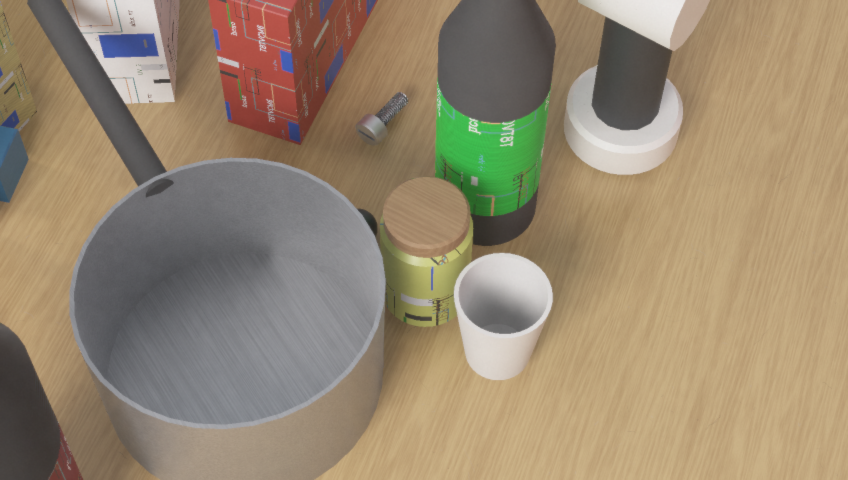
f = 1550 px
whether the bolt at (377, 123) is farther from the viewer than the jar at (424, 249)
Yep.

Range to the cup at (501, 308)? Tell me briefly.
Roughly 1.083m.

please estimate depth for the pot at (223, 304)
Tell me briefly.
Approximately 1.104m.

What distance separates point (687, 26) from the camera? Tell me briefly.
Close to 1.051m.

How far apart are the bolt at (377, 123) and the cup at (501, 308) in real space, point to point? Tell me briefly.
Close to 0.184m.

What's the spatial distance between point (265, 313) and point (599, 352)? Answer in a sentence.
They're about 0.238m apart.

